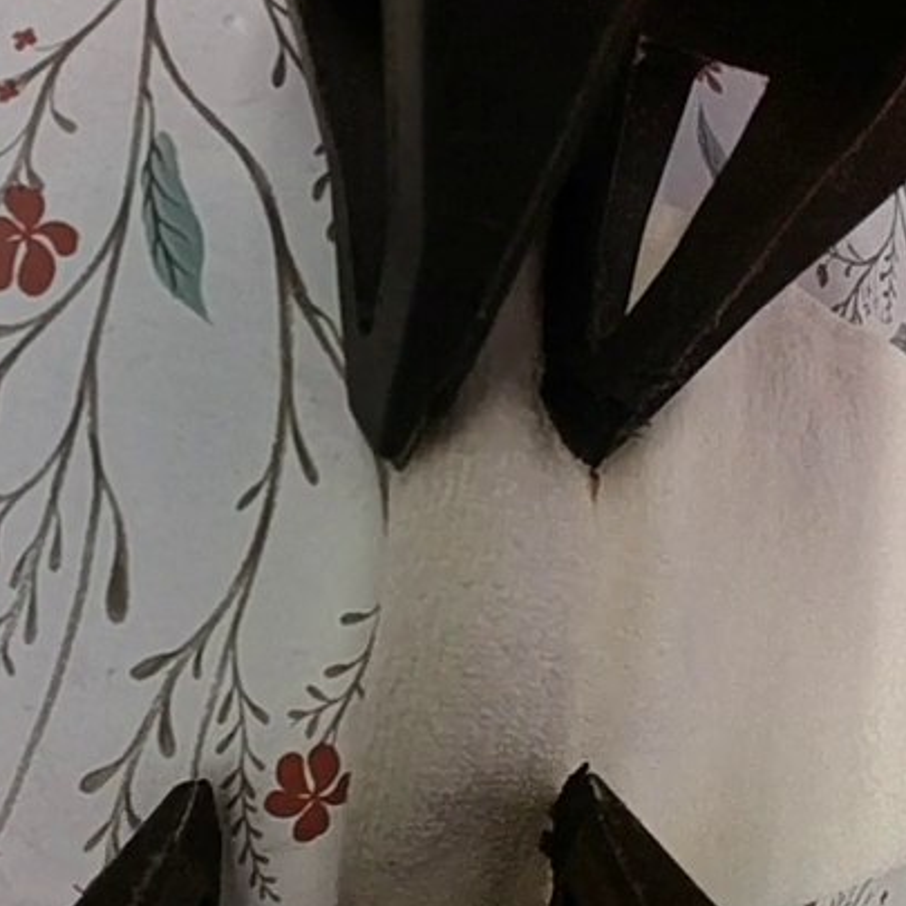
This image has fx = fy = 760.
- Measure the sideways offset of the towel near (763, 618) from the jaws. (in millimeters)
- Right: 74 millimeters
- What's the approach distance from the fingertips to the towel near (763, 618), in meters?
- 0.042 meters
